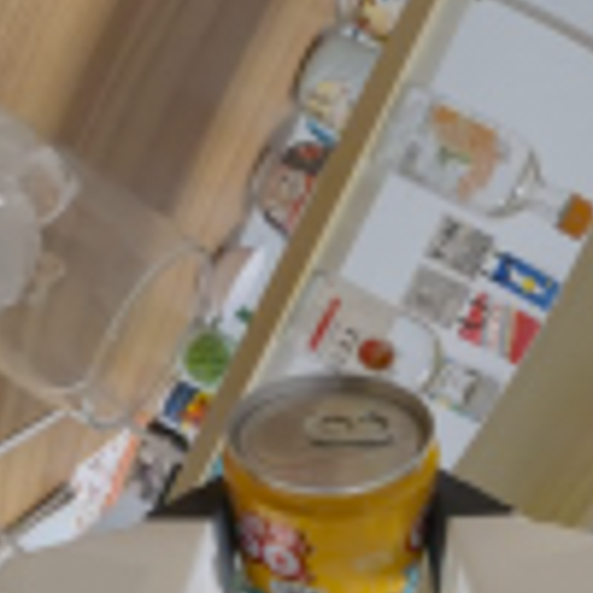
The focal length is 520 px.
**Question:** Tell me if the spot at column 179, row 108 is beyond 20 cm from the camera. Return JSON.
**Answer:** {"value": true}

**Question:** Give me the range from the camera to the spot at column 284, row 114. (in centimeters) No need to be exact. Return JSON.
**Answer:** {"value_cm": 60}

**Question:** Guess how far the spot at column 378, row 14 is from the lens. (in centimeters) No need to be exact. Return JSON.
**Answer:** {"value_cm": 51}

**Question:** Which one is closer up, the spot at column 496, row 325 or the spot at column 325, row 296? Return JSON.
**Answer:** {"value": "spot at column 325, row 296"}

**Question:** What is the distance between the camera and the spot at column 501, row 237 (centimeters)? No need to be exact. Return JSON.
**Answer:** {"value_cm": 187}

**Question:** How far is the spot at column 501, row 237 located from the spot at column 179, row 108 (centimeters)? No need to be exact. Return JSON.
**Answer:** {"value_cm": 175}

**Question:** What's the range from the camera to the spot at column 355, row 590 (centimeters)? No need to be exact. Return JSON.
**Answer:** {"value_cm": 10}

